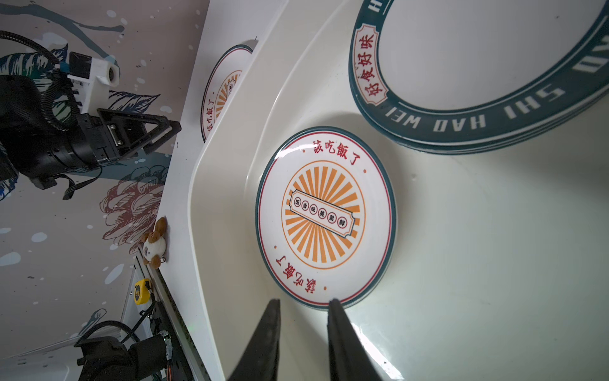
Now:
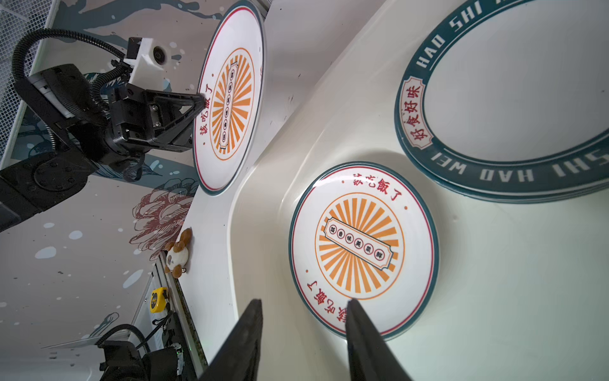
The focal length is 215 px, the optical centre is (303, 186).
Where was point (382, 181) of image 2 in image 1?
[340, 145]
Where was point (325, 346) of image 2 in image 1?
[298, 317]
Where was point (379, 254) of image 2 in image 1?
[341, 222]
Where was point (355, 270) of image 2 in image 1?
[320, 241]
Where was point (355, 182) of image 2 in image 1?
[315, 150]
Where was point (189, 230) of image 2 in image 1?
[164, 218]
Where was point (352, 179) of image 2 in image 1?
[313, 147]
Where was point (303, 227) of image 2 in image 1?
[268, 203]
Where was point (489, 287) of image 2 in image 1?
[446, 242]
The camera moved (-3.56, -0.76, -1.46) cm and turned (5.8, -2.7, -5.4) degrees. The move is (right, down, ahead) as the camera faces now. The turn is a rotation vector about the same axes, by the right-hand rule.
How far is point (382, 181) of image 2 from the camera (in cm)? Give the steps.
Same point in image 1: (340, 145)
Lens distortion: small
Without the rotation = (340, 145) rotated by (-5.8, 2.7, 5.4) degrees = (353, 171)
Disparity in x = 353 − 382 = -29 px
Pixels from centre = 353 − 303 = 50 px
Depth = (focal length × move right − pixels from centre × move ahead) / disparity = (215 × (-3.56) − 50 × (-1.46)) / (-29) = (-765.4 − (-73)) / (-29) = -692.4 / (-29) = 23.9 cm
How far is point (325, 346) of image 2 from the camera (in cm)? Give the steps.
Same point in image 1: (298, 317)
Lens distortion: small, but non-square pixels can throw off triangulation
Depth by eye ≈ 25.9 cm
